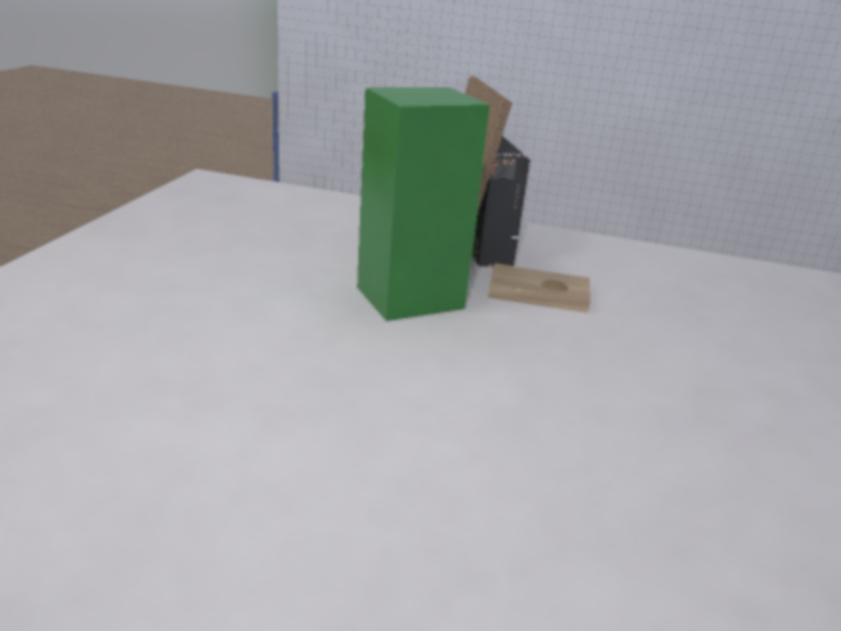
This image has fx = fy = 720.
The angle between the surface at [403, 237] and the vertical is 0°.
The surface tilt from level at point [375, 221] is 90°.
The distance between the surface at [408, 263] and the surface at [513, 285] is 13.2 cm.
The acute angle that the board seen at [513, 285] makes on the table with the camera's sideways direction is 11°.
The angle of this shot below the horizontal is 28°.
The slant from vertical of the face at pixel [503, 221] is 0°.
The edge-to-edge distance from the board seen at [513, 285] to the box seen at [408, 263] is 3.5 cm.
